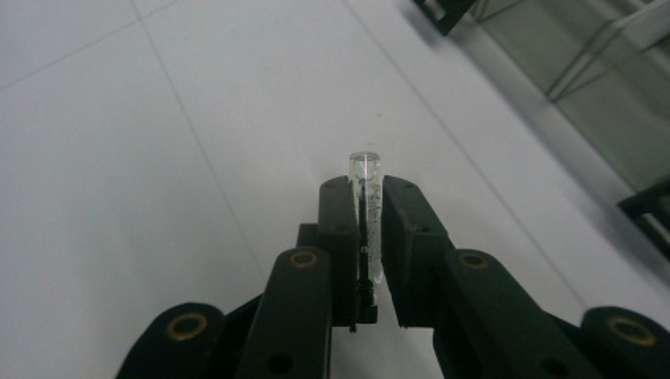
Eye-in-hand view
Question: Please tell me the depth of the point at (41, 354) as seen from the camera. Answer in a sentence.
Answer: The range from the camera to the point at (41, 354) is 12.8 centimeters.

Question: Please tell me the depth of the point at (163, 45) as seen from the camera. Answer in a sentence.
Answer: The range from the camera to the point at (163, 45) is 16.8 centimeters.

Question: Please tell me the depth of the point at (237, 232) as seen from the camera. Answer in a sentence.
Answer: The range from the camera to the point at (237, 232) is 13.6 centimeters.

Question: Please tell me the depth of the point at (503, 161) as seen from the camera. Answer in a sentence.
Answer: The range from the camera to the point at (503, 161) is 13.4 centimeters.

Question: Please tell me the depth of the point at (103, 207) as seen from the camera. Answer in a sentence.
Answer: The range from the camera to the point at (103, 207) is 14.4 centimeters.

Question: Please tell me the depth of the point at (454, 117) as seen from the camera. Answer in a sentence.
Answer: The range from the camera to the point at (454, 117) is 14.2 centimeters.

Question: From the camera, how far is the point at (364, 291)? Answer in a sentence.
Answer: The camera sees the point at (364, 291) at a depth of 8.5 centimeters.

